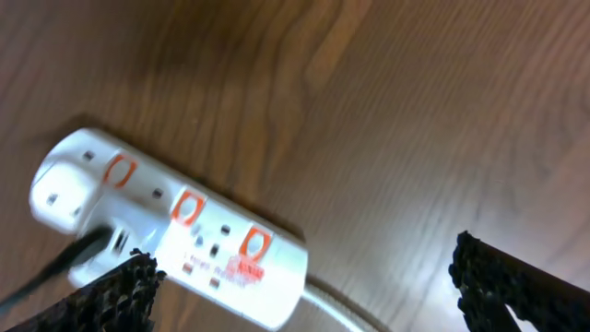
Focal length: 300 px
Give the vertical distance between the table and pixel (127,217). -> 58 millimeters.
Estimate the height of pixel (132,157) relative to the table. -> 18 millimeters.
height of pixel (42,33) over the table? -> 0 millimeters.
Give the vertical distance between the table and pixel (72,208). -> 36 millimeters.
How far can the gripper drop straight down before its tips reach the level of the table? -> 137 millimeters.
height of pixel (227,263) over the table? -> 27 millimeters.
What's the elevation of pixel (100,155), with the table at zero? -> 23 millimeters.
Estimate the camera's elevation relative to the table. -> 226 millimeters.
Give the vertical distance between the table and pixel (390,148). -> 0 millimeters.
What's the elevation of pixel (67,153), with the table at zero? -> 27 millimeters.
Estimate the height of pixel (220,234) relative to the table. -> 26 millimeters.
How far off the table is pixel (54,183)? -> 34 millimeters.
